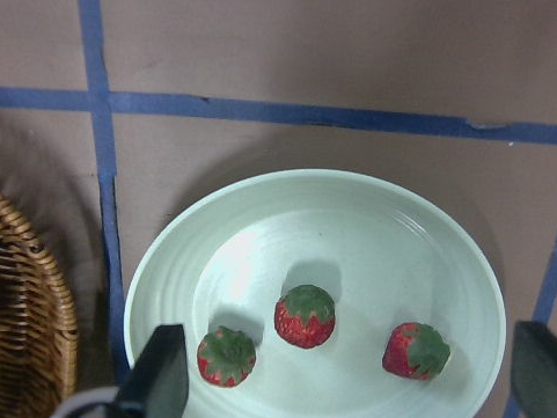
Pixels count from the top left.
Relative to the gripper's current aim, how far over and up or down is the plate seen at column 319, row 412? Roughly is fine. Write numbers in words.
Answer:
Left: one centimetre, then down: twelve centimetres
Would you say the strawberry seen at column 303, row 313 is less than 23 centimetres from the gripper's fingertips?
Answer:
Yes
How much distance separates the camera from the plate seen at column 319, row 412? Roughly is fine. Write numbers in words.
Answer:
Thirty-two centimetres
